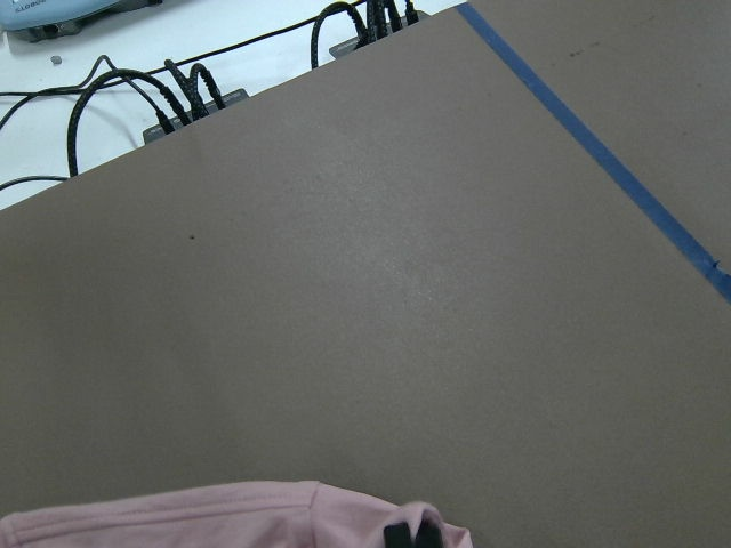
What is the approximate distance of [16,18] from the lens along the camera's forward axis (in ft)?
1.700

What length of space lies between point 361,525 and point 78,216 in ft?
0.749

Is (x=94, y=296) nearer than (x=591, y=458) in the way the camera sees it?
No

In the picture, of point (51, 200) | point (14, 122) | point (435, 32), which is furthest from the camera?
point (14, 122)

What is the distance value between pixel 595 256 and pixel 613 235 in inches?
0.61

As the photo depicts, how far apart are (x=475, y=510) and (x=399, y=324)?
86mm

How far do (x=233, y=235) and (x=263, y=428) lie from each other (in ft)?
0.346

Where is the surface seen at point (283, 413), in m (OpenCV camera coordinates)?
(-0.037, 0.064, 0.237)

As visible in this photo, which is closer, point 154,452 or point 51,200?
point 154,452

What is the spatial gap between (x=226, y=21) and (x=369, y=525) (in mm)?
483

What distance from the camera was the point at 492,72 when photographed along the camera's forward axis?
1.055 feet

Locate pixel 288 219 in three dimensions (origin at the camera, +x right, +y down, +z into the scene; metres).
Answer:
(-0.043, -0.029, 0.286)

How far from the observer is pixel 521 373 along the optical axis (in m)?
0.236

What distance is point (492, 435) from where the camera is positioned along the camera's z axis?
0.737ft

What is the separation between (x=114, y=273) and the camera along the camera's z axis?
281mm

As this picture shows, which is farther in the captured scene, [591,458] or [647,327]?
[647,327]

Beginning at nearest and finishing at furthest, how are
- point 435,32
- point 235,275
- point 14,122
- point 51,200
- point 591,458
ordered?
point 591,458
point 235,275
point 51,200
point 435,32
point 14,122

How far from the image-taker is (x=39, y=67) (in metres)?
0.522

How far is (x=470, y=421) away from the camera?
8.97 inches

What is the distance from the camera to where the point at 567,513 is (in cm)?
20.9

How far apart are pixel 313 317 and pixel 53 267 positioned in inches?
5.85

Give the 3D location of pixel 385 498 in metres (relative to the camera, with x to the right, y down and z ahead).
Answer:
(0.008, 0.093, 0.217)

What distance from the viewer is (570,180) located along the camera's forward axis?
11.03 inches
